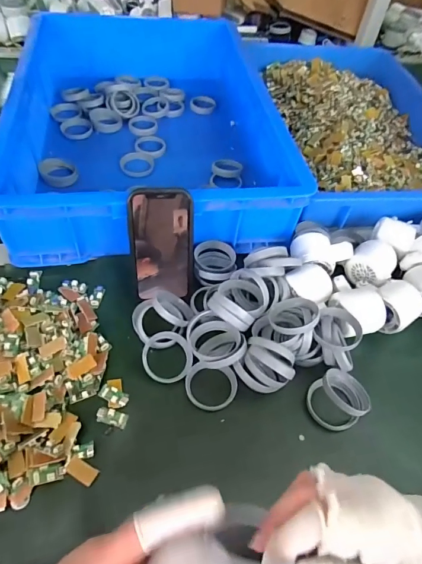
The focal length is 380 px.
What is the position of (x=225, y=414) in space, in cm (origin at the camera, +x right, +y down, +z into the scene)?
(1.6, 14.8, 42.5)

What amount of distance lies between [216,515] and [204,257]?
36.5cm

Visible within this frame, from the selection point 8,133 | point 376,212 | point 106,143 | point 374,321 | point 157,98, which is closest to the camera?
point 374,321

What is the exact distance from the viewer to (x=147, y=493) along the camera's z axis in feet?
1.262

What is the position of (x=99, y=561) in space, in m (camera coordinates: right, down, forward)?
(-0.070, 0.175, 0.238)

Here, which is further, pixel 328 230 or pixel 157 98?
pixel 157 98

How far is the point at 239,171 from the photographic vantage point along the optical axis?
69.1cm

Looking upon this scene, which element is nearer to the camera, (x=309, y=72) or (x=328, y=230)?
(x=328, y=230)

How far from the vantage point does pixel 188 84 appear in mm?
965

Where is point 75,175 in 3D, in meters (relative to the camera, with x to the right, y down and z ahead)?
(-0.235, -0.185, 0.658)

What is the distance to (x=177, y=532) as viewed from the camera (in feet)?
0.777

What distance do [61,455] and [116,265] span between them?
0.252m

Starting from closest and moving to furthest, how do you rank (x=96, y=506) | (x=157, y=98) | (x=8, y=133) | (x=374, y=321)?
(x=96, y=506)
(x=374, y=321)
(x=8, y=133)
(x=157, y=98)

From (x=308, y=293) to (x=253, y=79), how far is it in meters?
0.425

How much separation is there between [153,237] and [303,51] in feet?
2.867

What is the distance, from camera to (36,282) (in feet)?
1.706

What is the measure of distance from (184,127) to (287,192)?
1.278 ft

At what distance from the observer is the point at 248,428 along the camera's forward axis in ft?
1.384

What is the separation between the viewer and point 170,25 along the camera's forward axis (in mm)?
1061

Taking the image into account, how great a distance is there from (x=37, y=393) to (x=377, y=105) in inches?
33.61

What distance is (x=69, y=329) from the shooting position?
455 mm

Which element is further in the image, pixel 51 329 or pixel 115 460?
pixel 51 329

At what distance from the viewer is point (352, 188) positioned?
62.9 cm
